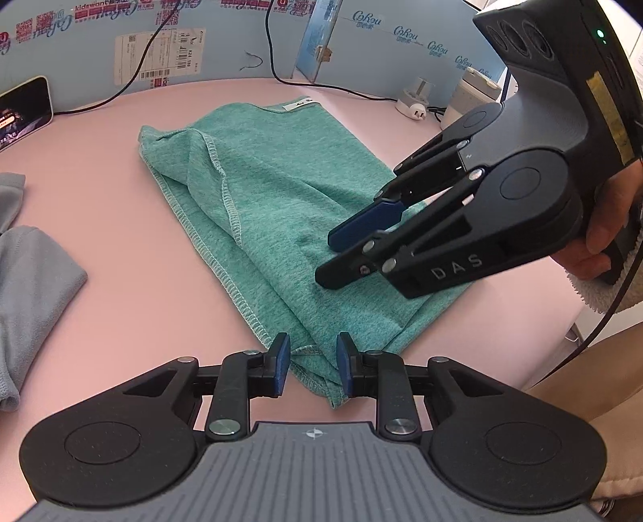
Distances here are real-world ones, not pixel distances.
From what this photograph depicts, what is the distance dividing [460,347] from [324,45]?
489mm

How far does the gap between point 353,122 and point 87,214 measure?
368 millimetres

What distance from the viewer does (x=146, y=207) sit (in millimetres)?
216

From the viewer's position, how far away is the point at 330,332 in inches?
6.73

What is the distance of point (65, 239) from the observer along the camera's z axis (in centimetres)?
17.6

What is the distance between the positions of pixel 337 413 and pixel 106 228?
0.21m

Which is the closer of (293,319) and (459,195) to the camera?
(459,195)

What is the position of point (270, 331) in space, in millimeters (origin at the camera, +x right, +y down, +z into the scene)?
(-25, 38, 176)

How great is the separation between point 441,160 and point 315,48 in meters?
0.43

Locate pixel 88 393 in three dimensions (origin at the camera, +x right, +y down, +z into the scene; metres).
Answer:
(-0.131, 0.074, 0.128)

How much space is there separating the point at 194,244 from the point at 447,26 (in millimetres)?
609

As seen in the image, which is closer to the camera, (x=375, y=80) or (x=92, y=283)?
(x=92, y=283)

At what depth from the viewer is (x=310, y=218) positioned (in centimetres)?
22.2

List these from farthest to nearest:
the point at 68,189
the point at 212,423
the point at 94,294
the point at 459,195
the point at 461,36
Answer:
the point at 461,36
the point at 68,189
the point at 94,294
the point at 459,195
the point at 212,423

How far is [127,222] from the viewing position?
203 mm

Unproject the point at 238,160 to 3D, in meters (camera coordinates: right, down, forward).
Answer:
(-0.059, -0.086, 0.225)

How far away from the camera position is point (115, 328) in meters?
0.16

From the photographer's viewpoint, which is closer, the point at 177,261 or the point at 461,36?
the point at 177,261

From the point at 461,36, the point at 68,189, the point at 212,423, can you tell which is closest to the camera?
the point at 212,423

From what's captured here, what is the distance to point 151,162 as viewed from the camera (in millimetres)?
226

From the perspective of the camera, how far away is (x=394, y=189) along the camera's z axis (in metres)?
0.17

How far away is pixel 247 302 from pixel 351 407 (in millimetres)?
93

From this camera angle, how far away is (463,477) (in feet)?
0.13
